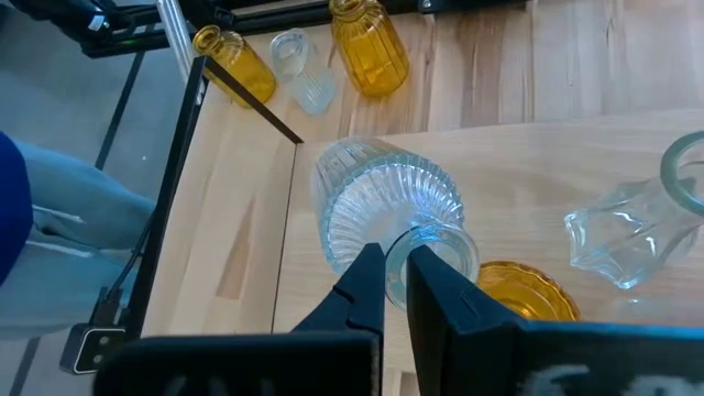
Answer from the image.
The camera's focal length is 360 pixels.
Camera-wise, the spot at x=228, y=237 or the spot at x=440, y=328, which is closer?
Answer:
The spot at x=440, y=328.
Camera-wise, the spot at x=142, y=96 or the spot at x=298, y=365, which is closer?
Answer:
The spot at x=298, y=365.
Camera-wise, the spot at x=59, y=46 or the spot at x=602, y=303, which is closer?
Answer:
The spot at x=602, y=303.
Please give distance of the spot at x=298, y=365 from the spot at x=602, y=303.
Answer:
About 0.268m.
the depth at the spot at x=649, y=155?
Answer:
About 0.254m.
Find the distance between the spot at x=228, y=237 and the spot at x=142, y=96.
Answer:
About 1.841m.
Please give distance of the spot at x=59, y=46 from the spot at x=440, y=328.
Answer:
About 3.119m.
